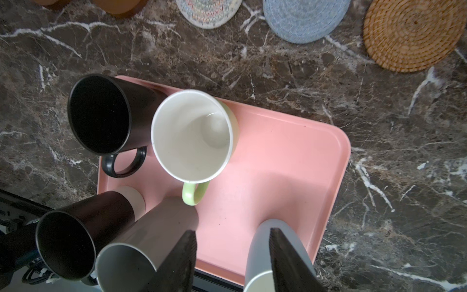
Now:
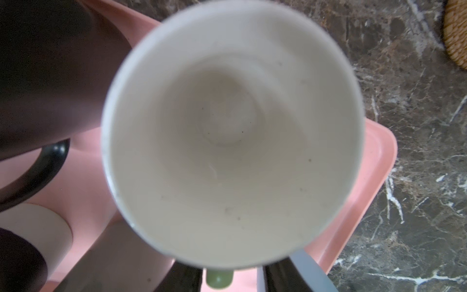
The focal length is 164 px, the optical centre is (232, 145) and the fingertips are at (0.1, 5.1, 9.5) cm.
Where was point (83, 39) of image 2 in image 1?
[152, 104]
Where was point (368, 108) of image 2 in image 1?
[321, 113]
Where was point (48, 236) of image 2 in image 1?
[135, 200]
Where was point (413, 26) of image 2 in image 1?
[341, 54]
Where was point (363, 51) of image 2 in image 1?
[306, 77]
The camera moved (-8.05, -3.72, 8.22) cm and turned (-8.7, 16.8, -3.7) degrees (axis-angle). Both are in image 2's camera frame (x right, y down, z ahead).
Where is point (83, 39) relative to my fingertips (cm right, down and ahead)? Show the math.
In image 1: (152, 104)
Lens distortion: small, but non-square pixels can throw off triangulation
Depth ≈ 7.8 cm
Right of the camera ≈ -7.1 cm
Down from the camera ≈ -4.7 cm
Offset = (right, down, depth) - fingertips = (-7.1, -4.7, 7.8) - (0.1, 5.1, 9.5) = (-7.2, -9.8, -1.7) cm
Between the fingers? no
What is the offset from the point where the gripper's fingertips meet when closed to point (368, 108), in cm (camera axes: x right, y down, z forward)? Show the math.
In image 1: (321, 113)
Lens distortion: small
Corrected for the turn = (321, 113) rotated by (8.7, -16.8, 3.7) degrees = (270, 95)
Shift in x = 270 - 368 = -98 px
Pixels from centre = 270 - 232 = 38 px
Depth = (focal length * move right - pixels from centre * move ahead) / shift = (164 * (-8.05) - 38 * 8.22) / (-98) = (-1320.2 - 312.36) / (-98) = -1632.56 / (-98) = 16.7 cm
Right of the camera ≈ 13.9 cm
Down from the camera ≈ -3.5 cm
Offset = (right, down, depth) - fingertips = (13.9, -3.5, 16.7) - (0.1, 5.1, 9.5) = (13.8, -8.6, 7.2) cm
Between the fingers? no
